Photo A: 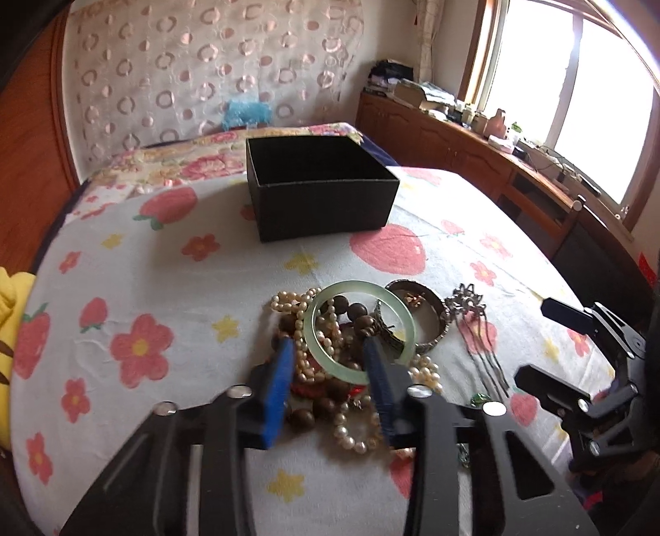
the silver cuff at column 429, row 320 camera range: 18.5 cm
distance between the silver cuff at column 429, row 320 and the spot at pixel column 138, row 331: 22.0 cm
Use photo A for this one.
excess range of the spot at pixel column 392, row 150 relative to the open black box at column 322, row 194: 150.5 cm
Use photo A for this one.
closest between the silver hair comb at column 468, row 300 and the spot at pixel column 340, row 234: the silver hair comb at column 468, row 300
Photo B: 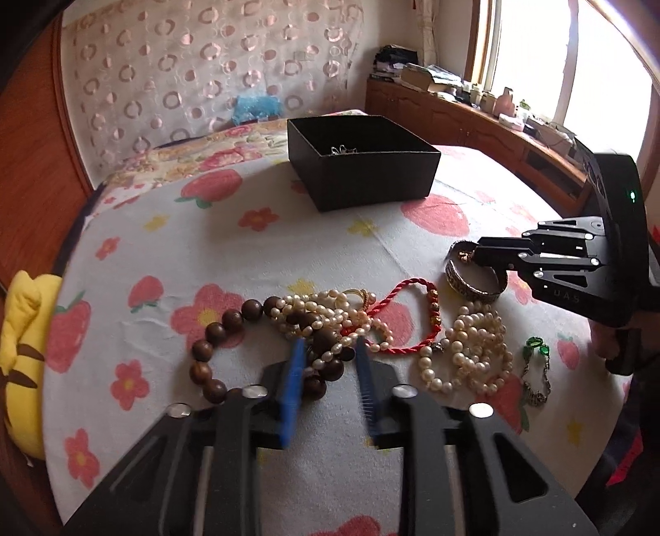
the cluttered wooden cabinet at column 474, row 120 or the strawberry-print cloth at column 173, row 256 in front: the strawberry-print cloth
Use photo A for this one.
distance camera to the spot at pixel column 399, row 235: 25.2 cm
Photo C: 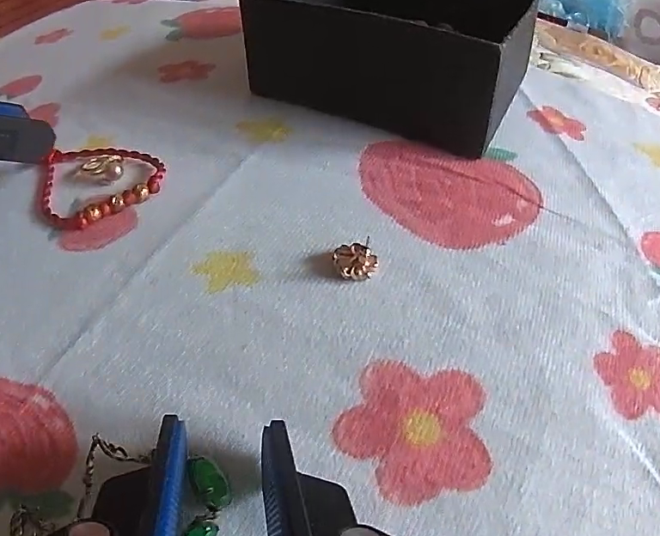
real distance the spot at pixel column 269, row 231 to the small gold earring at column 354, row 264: 3.6 cm
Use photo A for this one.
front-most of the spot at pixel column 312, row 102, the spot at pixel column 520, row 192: the spot at pixel column 520, row 192
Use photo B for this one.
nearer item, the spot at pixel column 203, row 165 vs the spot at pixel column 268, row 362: the spot at pixel column 268, row 362
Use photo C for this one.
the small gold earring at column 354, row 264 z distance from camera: 17.6 cm
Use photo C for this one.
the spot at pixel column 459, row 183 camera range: 21.9 cm
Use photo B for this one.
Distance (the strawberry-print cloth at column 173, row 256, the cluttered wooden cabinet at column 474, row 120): 157.8 cm
